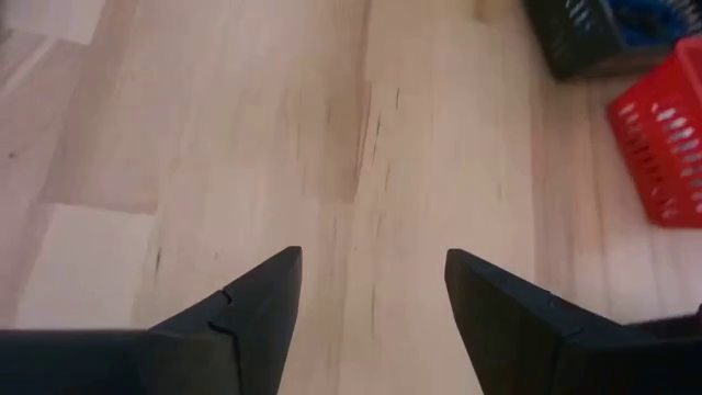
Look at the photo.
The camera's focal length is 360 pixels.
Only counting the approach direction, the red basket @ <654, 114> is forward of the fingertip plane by 12.3 cm.
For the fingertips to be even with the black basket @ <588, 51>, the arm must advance 13.3 cm.
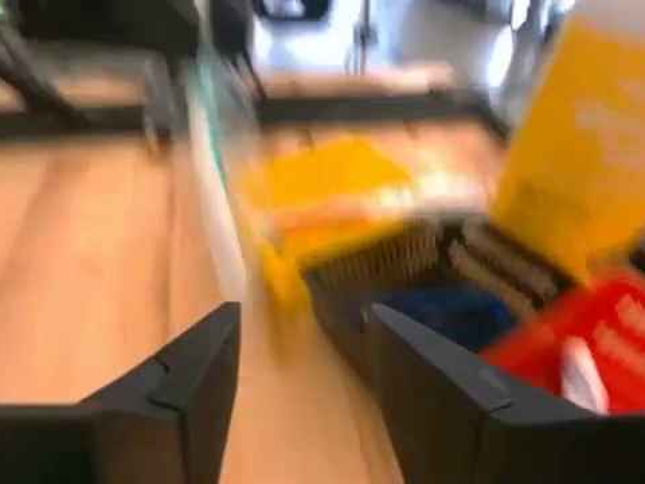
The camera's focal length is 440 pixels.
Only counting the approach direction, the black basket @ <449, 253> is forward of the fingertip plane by 23.3 cm.
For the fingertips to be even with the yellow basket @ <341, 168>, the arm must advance 31.2 cm.
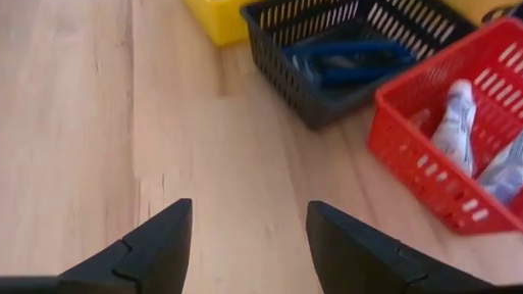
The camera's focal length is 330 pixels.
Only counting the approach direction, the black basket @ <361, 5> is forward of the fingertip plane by 24.9 cm.
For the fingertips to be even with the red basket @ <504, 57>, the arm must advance 17.9 cm.
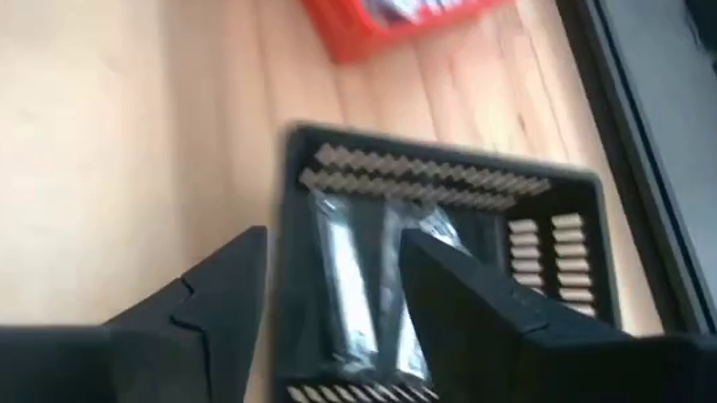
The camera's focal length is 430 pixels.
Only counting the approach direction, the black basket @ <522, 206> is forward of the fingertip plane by 9.9 cm.
